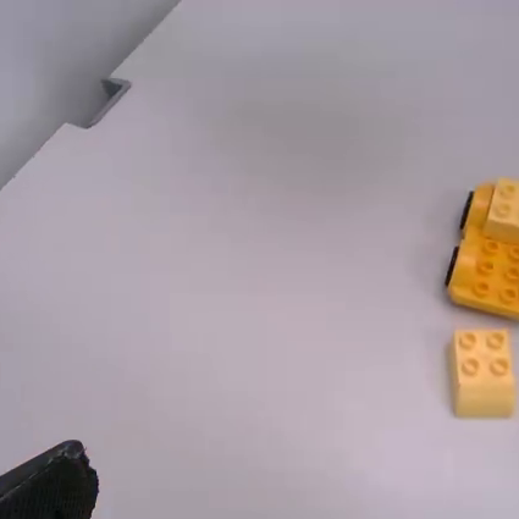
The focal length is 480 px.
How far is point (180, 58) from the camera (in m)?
0.46
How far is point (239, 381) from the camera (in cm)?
30.1
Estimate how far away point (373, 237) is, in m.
0.34
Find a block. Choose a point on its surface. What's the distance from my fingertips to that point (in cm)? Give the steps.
Where the fingertips would meet: at (319, 470), depth ≈ 9.5 cm
Block: at (479, 353), depth ≈ 27.4 cm
Forward = object depth − fingertip depth = 27.4 − 9.5 = 17.9 cm
Right of the fingertips ≈ 9.3 cm
Down from the fingertips ≈ -0.2 cm
Distance = √(forward² + right² + down²) = √(17.9² + 9.3² + (-0.2)²) = 20.2 cm
